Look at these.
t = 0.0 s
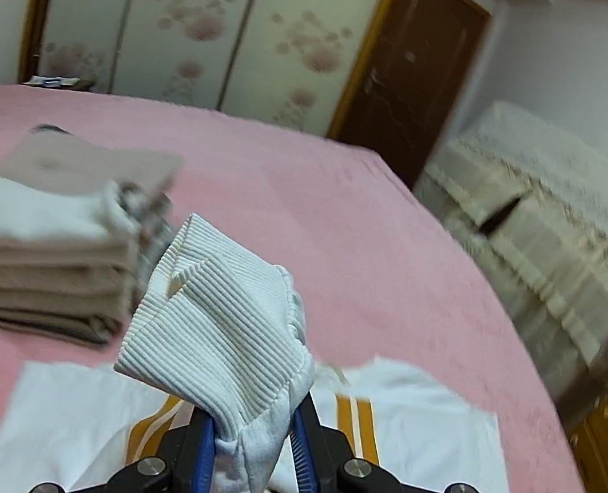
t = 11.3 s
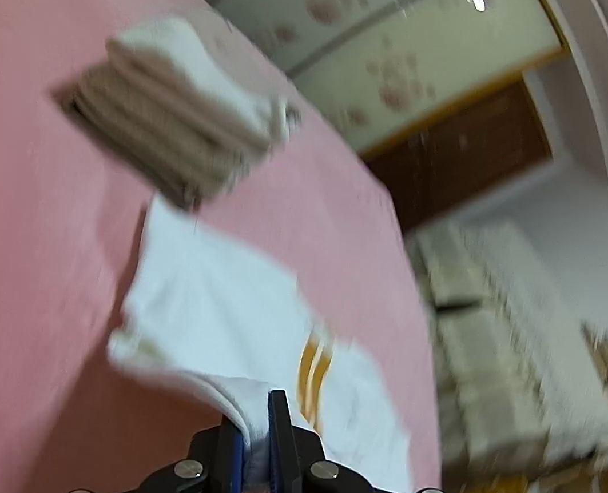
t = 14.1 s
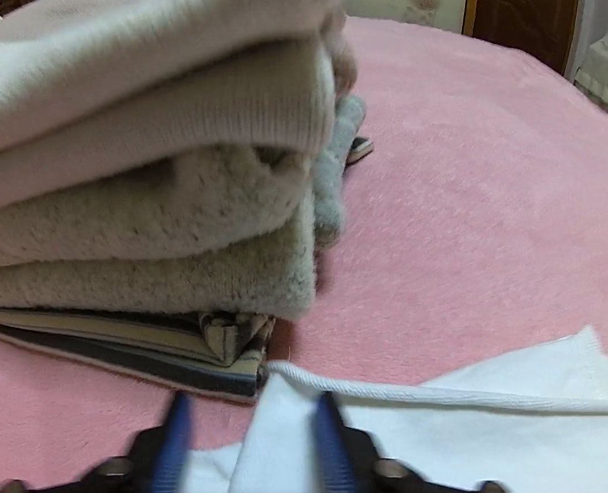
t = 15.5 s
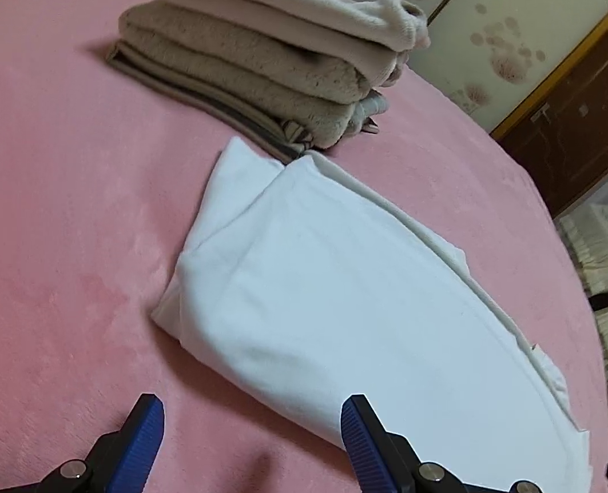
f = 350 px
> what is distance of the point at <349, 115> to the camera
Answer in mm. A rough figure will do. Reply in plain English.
The point at <349, 115> sits 265 mm from the camera.
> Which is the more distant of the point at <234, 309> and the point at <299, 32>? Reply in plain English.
For the point at <234, 309> versus the point at <299, 32>, the deeper object is the point at <299, 32>.
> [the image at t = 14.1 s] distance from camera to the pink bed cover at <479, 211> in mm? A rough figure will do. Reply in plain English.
The picture puts the pink bed cover at <479, 211> at a depth of 227 mm.
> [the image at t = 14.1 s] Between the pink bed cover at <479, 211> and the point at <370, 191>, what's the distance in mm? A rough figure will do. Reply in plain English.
As the crow flies, the pink bed cover at <479, 211> to the point at <370, 191> is 79 mm.
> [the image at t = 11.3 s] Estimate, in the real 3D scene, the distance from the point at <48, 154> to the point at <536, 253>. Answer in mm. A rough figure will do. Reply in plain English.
In the real scene, the point at <48, 154> and the point at <536, 253> are separated by 2347 mm, point to point.
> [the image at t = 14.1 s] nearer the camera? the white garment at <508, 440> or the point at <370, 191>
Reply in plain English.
Looking at the white garment at <508, 440> and the point at <370, 191>, the camera sits closer to the white garment at <508, 440>.
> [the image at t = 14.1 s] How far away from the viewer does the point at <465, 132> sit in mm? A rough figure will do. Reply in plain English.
Seen from the camera, the point at <465, 132> lies at a depth of 323 mm.
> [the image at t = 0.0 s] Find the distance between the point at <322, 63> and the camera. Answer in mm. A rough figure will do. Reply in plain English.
The point at <322, 63> lies at roughly 1984 mm from the camera.
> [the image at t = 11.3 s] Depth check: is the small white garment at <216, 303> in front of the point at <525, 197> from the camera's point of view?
Yes.
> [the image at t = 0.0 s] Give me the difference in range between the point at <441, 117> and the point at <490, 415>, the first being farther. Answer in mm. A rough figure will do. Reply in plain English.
The depth of the point at <441, 117> minus the depth of the point at <490, 415> comes out to 2443 mm.
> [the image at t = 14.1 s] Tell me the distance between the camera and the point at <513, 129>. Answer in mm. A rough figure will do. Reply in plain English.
The camera sees the point at <513, 129> at a depth of 356 mm.
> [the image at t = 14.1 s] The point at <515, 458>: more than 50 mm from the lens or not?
Yes.
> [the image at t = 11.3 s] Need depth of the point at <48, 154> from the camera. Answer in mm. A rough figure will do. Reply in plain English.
From the lens, the point at <48, 154> is about 265 mm away.
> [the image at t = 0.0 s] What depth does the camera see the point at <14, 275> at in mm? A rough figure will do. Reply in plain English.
The camera's distance to the point at <14, 275> comes out to 285 mm.
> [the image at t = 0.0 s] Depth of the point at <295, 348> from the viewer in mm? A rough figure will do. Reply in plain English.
From where the picture was taken, the point at <295, 348> is about 119 mm away.
